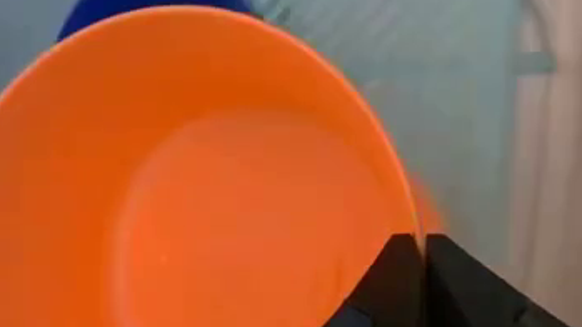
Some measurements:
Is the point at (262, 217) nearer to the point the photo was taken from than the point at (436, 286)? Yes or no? No.
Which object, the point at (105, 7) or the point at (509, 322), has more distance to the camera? The point at (105, 7).
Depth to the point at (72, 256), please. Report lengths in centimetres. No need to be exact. About 17 cm.
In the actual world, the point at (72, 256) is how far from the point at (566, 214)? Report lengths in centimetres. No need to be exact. About 29 cm.
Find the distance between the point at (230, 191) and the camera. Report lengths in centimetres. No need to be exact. About 16 cm.
